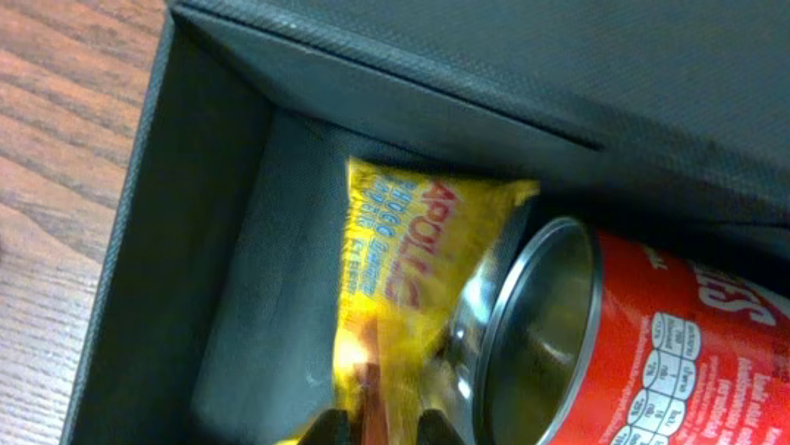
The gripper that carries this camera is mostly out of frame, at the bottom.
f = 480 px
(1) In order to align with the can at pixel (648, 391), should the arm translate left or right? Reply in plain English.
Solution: To center on the can at pixel (648, 391), the arm must translate right.
